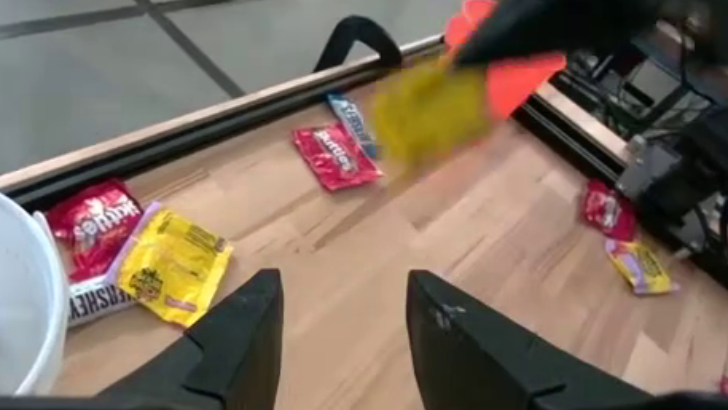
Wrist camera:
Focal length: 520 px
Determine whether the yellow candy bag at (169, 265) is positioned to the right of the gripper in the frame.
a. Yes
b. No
b
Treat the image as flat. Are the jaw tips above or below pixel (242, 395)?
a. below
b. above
b
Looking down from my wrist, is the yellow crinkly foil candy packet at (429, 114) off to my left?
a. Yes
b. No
b
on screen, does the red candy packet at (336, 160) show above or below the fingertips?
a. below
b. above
b
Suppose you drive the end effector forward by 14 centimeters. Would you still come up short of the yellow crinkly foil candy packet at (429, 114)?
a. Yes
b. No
a
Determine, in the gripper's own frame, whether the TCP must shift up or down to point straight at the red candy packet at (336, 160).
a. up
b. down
b
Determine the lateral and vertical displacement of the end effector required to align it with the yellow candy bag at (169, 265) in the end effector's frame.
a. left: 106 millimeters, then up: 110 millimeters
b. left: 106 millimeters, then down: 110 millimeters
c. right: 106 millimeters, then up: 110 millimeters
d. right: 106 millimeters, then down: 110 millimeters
b
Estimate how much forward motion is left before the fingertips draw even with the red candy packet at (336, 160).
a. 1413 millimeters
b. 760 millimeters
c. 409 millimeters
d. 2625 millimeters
c
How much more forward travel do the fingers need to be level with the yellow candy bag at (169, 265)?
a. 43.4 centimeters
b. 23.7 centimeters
b
